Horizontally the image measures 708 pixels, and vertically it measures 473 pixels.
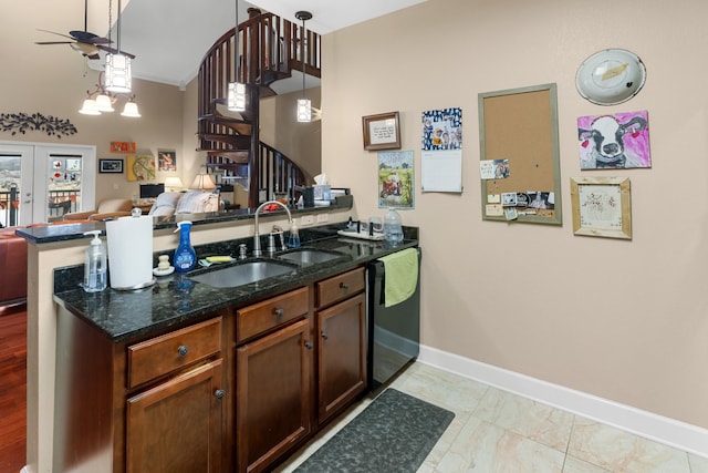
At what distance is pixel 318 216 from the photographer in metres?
2.71

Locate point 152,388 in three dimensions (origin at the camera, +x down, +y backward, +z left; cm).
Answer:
(48, -119, 64)

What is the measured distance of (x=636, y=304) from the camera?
1.92m

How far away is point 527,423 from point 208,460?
163 centimetres

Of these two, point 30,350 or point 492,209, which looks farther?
point 492,209

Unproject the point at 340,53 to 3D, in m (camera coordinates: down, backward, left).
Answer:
(-1.43, -2.93, 0.11)

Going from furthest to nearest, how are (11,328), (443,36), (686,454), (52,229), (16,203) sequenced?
1. (16,203)
2. (11,328)
3. (443,36)
4. (686,454)
5. (52,229)

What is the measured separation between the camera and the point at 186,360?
1274 millimetres

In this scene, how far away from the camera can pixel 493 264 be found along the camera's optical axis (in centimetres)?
235

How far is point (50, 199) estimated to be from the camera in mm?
7012

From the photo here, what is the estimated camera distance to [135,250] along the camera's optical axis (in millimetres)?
1509

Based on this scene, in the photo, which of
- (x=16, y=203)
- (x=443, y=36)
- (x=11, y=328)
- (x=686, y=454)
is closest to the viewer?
(x=686, y=454)

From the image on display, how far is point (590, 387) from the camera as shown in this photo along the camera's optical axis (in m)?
2.08

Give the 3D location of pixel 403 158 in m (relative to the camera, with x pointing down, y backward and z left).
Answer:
(-0.55, -2.65, -0.35)

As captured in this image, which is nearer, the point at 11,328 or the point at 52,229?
the point at 52,229

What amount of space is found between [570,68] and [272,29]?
3722 mm

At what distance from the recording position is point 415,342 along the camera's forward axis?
2.65 meters

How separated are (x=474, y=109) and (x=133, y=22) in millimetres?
6098

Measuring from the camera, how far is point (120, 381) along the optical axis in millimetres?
1121

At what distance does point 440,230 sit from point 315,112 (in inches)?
127

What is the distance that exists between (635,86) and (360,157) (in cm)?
170

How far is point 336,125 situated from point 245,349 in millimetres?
2036

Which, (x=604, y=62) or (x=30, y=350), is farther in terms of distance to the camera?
(x=604, y=62)
